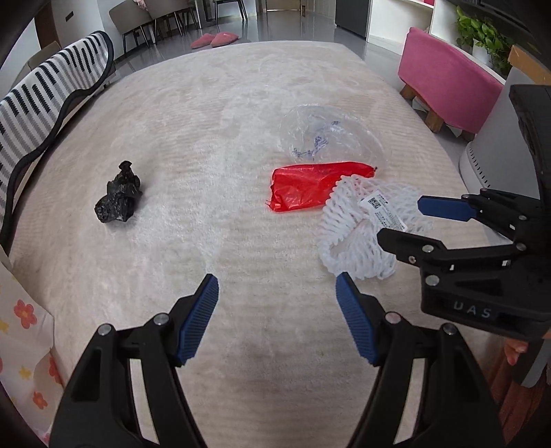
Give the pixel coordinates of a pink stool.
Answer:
(448, 79)

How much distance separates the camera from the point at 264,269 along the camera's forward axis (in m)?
0.237

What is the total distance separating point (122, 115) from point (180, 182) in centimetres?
48.5

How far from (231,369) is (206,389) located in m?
0.041

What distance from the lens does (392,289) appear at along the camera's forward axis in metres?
0.216

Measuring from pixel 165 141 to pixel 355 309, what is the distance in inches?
17.41

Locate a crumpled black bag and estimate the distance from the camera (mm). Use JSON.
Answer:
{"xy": [119, 198], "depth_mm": 245}

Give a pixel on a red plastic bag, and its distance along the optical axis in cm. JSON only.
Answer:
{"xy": [310, 188], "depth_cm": 27.0}

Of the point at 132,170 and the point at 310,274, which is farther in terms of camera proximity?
the point at 132,170

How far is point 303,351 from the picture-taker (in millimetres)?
189

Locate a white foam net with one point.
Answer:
(355, 234)

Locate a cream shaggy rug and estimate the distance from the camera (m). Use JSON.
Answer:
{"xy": [214, 114], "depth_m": 0.407}

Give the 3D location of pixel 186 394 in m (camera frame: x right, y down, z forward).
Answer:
(-0.101, 0.191, 0.161)

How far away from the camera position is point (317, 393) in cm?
16.4

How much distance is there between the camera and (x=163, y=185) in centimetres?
30.9

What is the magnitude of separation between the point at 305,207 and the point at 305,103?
0.282m

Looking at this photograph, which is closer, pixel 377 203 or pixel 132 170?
pixel 377 203

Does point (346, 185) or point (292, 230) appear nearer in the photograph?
point (346, 185)

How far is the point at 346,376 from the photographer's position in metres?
0.171

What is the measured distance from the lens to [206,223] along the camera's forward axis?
27.0 centimetres

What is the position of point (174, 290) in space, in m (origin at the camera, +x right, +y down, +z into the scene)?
(-0.123, 0.081, 0.225)

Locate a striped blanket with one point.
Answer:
[45, 90]

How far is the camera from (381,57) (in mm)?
735
